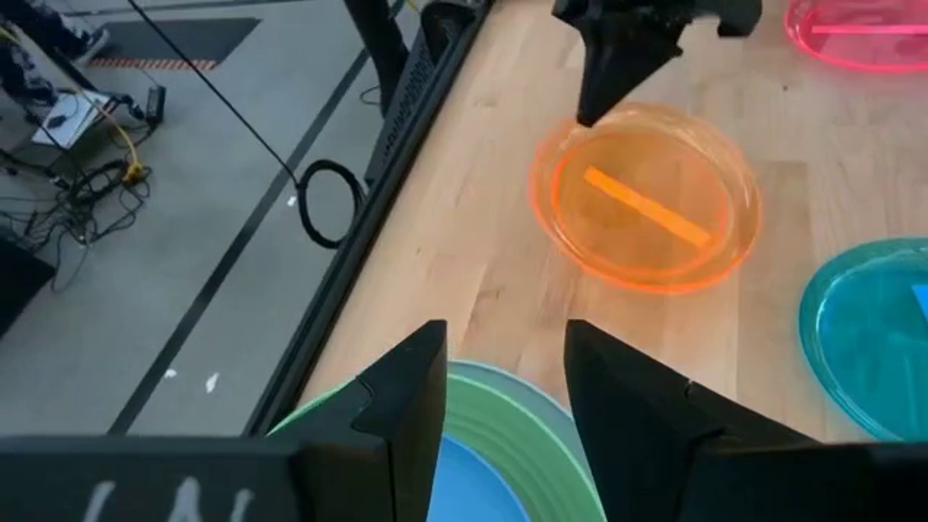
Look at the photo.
Question: Work out how far the light blue plate at <471, 493> is from the camera's viewpoint. I need it in centimeters.
Answer: The light blue plate at <471, 493> lies at roughly 26.0 cm from the camera.

Question: How far do the fingertips need to slide left or right to match up with the light blue plate at <471, 493>? I need it in centimeters.
Answer: The left/right displacement of the light blue plate at <471, 493> relative to the tool tip is 0.8 cm left.

Question: can u tell if the translucent cyan plate at <862, 318> is left or right of gripper
Answer: Compared with the jaws, the translucent cyan plate at <862, 318> is off to the right.

Question: What's the forward offset of the translucent cyan plate at <862, 318> from the fingertips along the tool axis? I need it in centimeters.
Answer: The translucent cyan plate at <862, 318> lies ahead of the gripper tips, along the gripper axis, by 17.7 cm.

Question: To aim straight at the light blue plate at <471, 493>, how far up or down in the gripper's own frame should the gripper travel? I need it in centimeters.
Answer: The up/down offset of the light blue plate at <471, 493> from the tool axis, in the tool frame, is 15.2 cm down.

